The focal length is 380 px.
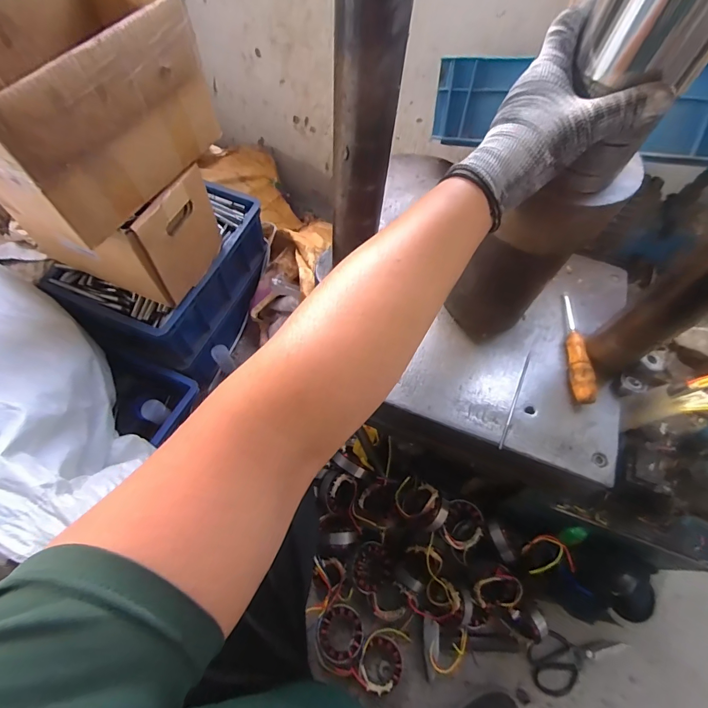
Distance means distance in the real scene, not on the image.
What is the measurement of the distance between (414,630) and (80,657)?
0.766 meters

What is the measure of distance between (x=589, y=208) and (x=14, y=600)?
1.580 ft

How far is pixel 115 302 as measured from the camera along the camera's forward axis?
30.14 inches

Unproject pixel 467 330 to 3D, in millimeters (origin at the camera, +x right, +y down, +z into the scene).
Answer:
(171, -36, 582)

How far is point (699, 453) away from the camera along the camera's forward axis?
1.850 ft

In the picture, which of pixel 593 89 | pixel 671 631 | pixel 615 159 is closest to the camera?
pixel 593 89

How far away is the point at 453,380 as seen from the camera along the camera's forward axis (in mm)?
543

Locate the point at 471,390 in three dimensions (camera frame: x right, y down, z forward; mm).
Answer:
(164, 51, 536)

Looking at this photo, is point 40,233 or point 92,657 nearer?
point 92,657

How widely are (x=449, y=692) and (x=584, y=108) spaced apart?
91.8cm

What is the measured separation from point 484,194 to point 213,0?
3.210ft

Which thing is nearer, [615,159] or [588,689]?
[615,159]

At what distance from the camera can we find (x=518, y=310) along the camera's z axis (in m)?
0.558

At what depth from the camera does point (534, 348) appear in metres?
0.574

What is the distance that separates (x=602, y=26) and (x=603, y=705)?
1.042 metres

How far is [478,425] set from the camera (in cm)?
51.4

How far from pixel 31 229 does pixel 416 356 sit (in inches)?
28.80

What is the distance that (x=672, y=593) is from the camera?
81.8 cm

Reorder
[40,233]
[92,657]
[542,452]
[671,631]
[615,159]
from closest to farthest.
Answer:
[92,657], [615,159], [542,452], [40,233], [671,631]

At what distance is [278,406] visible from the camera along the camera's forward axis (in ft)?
0.666

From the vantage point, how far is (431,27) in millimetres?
771

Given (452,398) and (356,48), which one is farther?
(452,398)

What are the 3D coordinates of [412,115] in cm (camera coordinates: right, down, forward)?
(14.4, -58.5, 94.5)
